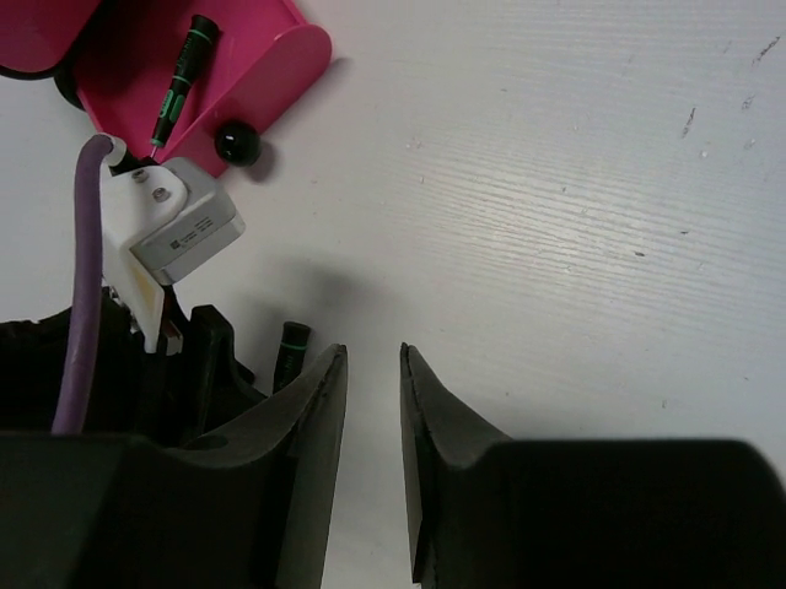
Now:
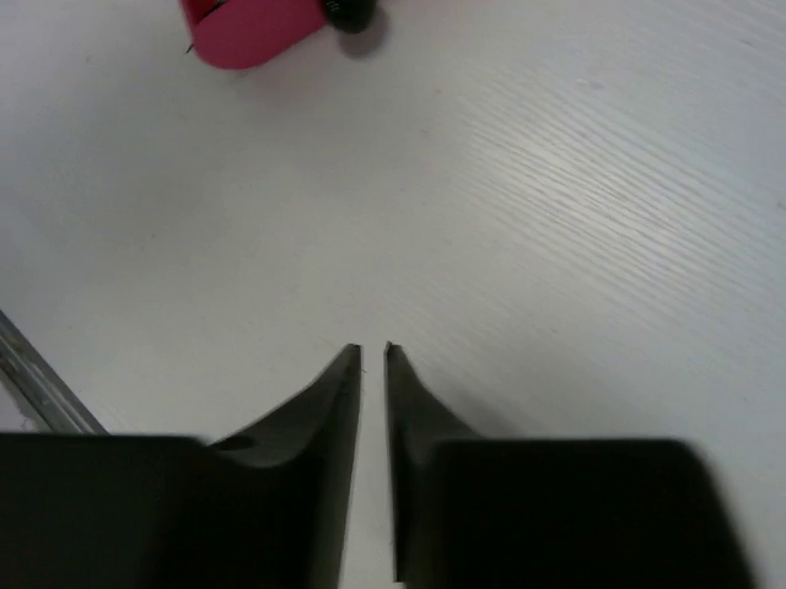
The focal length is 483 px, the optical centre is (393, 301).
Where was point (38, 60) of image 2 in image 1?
[27, 246]
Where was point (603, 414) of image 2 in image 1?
[497, 383]
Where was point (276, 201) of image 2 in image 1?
[221, 298]
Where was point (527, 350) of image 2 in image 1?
[428, 352]
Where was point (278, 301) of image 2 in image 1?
hidden
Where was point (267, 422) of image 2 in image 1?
on the gripper
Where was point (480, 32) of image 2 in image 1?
[333, 133]
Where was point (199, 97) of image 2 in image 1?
hidden
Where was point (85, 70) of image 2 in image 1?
[62, 243]
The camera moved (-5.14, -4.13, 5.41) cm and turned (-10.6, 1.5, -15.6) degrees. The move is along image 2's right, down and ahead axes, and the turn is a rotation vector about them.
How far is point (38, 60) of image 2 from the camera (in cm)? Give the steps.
In image 1: (27, 246)
Lens distortion: small
With the camera's turn undone = (27, 246) rotated by (10.6, -1.5, 15.6) degrees = (27, 43)
Parallax in y = 43 - 60 = -17 px
Pixels from centre = 43 - 301 = -258 px
Depth = (focal length * move down - pixels from centre * move ahead) / parallax = (483 * (-4.13) - (-258) * 5.41) / (-17) = (-1994.79 - (-1395.78)) / (-17) = -599.01 / (-17) = 35.2 cm
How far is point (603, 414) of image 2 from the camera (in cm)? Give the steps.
In image 1: (497, 383)
Lens distortion: small
With the camera's turn undone = (497, 383) rotated by (10.6, -1.5, 15.6) degrees = (469, 316)
Parallax in x = 469 - 603 = -134 px
Pixels from centre = 469 - 393 = 76 px
Depth = (focal length * move right - pixels from centre * move ahead) / parallax = (483 * (-5.14) - 76 * 5.41) / (-134) = (-2482.62 - 411.16) / (-134) = -2893.78 / (-134) = 21.6 cm
